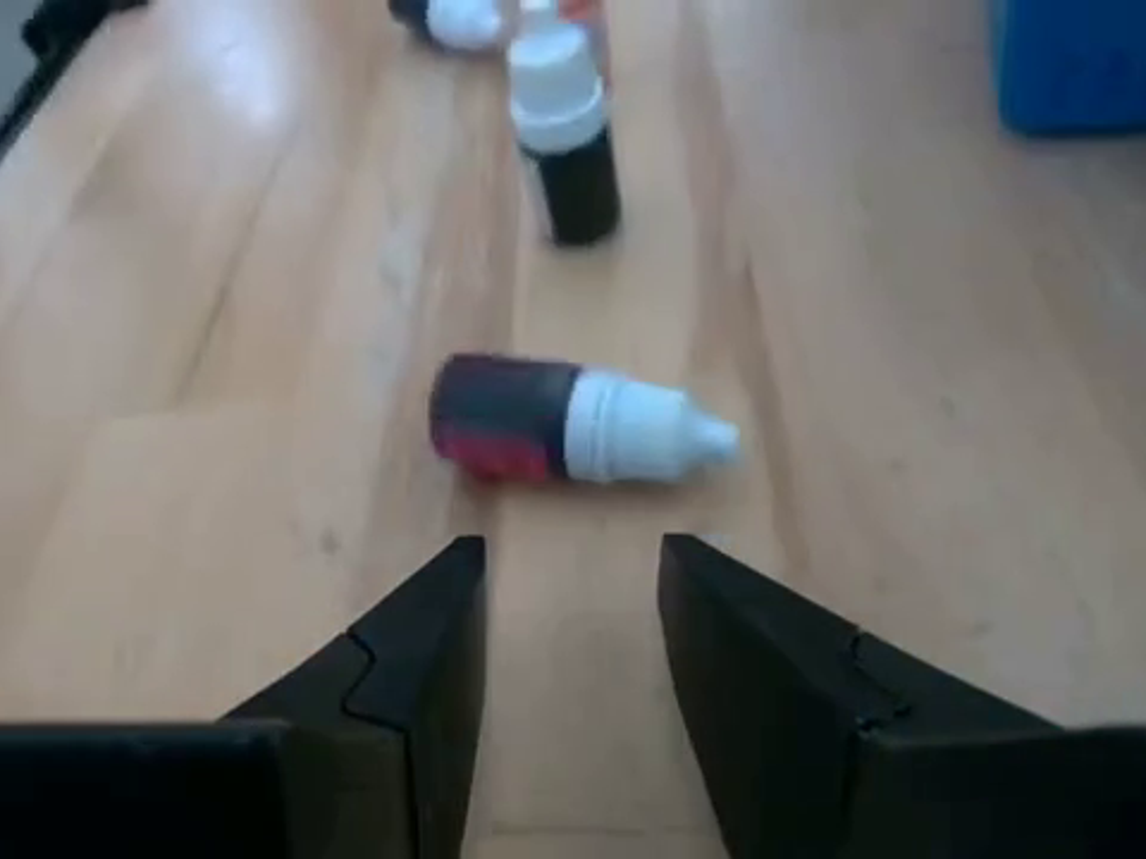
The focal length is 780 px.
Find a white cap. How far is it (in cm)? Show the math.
Location: (552, 68)
Endpoints: (509, 79), (597, 72)
Size in the image = √((597 - 509)² + (79 - 72)²) = 88 px
True size ≈ 1.6 cm
Distance = focal length · true size / size in the image = 780 · 1.6 / 88 = 14.2 cm
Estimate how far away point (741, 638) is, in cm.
7.8
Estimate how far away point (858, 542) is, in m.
0.113
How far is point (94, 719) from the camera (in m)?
0.126
